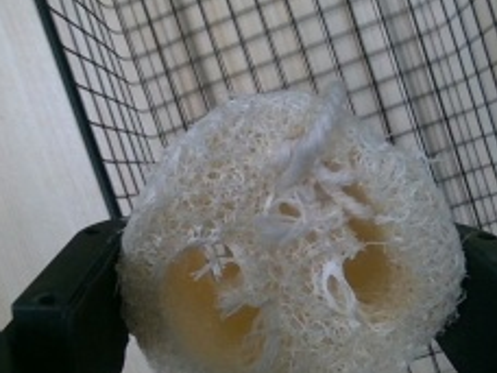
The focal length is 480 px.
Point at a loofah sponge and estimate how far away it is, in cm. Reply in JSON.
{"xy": [291, 262], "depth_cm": 6.9}
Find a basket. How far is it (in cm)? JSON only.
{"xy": [182, 31], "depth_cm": 22.5}
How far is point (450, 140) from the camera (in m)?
0.218
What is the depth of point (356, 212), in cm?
6.6
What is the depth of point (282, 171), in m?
0.065
